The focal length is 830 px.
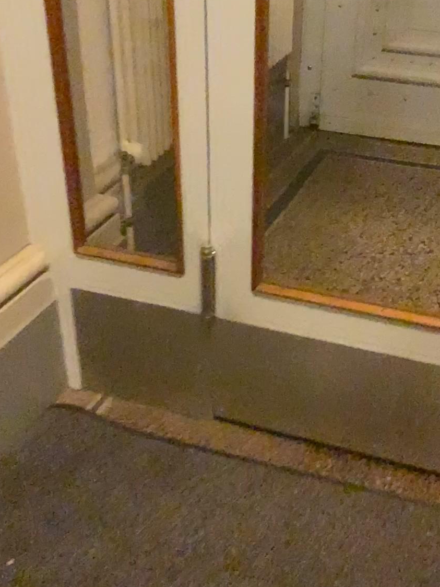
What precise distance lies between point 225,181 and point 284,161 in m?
2.03

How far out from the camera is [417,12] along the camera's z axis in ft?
12.0

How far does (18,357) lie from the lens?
2.04 meters

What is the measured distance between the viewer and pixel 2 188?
1.90 metres

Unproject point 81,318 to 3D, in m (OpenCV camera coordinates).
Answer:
(-0.35, 0.06, 2.13)

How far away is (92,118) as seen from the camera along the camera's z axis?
8.05ft

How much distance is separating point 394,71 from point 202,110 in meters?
2.36

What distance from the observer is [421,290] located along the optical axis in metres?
2.78

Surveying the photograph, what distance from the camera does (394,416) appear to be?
1.88 metres

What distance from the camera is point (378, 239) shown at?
3.09 metres

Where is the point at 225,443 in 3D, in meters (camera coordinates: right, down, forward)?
(0.01, 0.37, 2.07)

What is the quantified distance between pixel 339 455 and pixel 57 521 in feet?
2.19

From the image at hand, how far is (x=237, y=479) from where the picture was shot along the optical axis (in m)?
1.96

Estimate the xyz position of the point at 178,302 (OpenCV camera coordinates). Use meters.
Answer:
(-0.10, 0.02, 1.96)

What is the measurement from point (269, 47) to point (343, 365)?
222 cm

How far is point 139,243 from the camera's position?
2.83 meters
